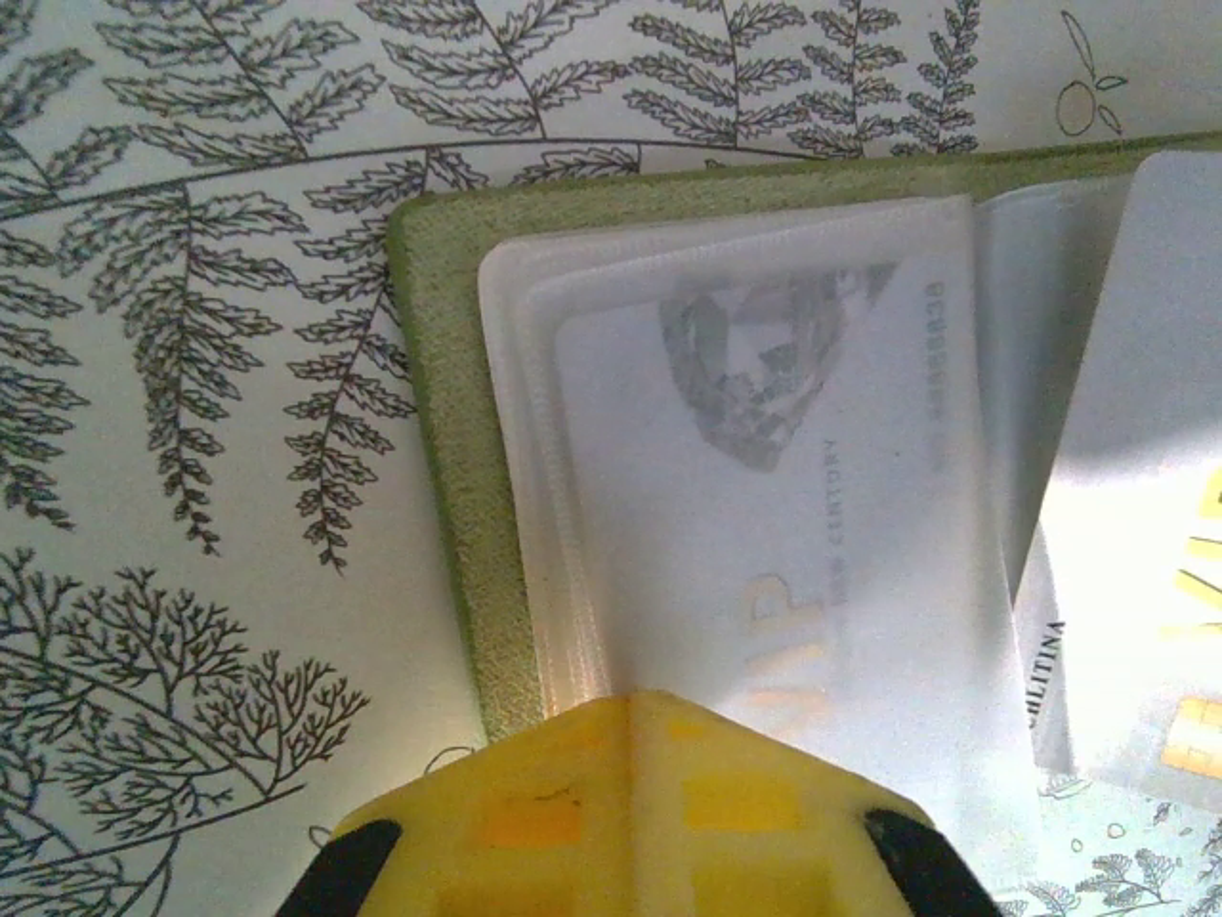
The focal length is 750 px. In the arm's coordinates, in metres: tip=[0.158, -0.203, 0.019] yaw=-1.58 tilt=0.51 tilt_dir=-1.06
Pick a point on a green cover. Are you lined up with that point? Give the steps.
Green cover: at (443, 237)
Going straight down, the gripper lands at: (608, 706)
Gap right in the image ≈ -0.019 m
Gap up in the image ≈ 0.060 m
Image right, in the arm's axes = (cos(yaw), sin(yaw)) = (cos(-1.58), sin(-1.58)) = (-0.009, -1.000)
Image up, in the arm's axes = (-sin(yaw), cos(yaw)) = (1.000, -0.009)
Move = gap right × image right + gap up × image up = -0.019 × (-0.009, -1.000) + 0.060 × (1.000, -0.009) = (0.060, 0.018) m
Target = tip + move = (0.158, -0.203) + (0.060, 0.018) = (0.218, -0.185) m
Distance to move = √(0.060² + 0.018²) = 0.063 m
Lined up (within 0.02 m)? 0.063 ≥ 0.02, so no
